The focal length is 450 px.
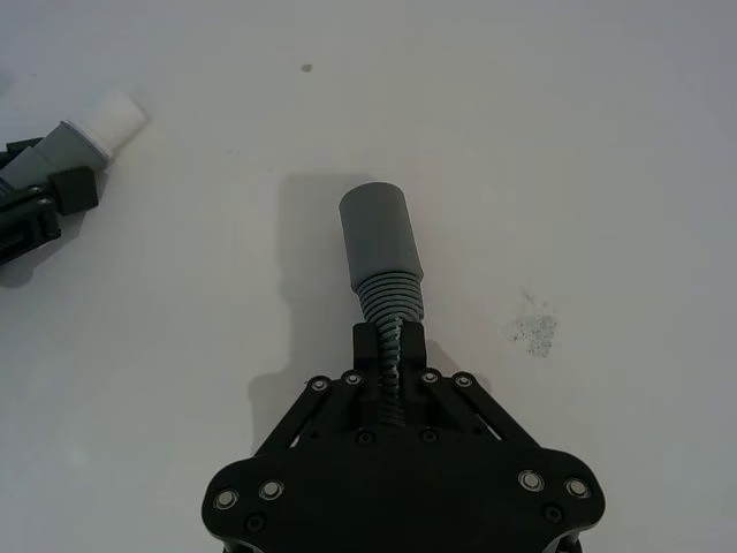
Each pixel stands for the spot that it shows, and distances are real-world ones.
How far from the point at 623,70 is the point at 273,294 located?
0.608 feet

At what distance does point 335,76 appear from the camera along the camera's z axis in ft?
0.701

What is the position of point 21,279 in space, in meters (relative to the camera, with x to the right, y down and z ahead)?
(-0.150, 0.001, 0.193)

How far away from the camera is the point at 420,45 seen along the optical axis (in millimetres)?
216

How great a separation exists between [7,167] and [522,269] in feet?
0.704

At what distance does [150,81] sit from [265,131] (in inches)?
2.71

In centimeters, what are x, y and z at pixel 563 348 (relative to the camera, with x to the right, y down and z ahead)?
(7.2, 2.7, 16.9)

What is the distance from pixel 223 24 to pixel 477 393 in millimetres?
216

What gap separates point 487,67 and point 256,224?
0.128m

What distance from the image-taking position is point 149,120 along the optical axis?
214 mm

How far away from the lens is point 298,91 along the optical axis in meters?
0.212

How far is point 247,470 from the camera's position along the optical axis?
0.355ft

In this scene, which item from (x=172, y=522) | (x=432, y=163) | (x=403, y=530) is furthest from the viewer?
(x=432, y=163)

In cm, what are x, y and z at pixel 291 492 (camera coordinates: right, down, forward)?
(-1.8, 4.9, 10.2)

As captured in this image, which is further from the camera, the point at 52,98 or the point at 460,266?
the point at 52,98

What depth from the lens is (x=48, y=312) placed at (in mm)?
187

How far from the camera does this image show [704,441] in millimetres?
157

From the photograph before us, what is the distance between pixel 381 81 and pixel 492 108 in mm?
53

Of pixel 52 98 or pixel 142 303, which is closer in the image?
pixel 142 303

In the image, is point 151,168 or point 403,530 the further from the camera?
point 151,168

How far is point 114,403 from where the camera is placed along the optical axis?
0.174m

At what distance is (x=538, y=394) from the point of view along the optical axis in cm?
16.5

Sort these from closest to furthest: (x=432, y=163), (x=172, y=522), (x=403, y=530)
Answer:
(x=403, y=530), (x=172, y=522), (x=432, y=163)
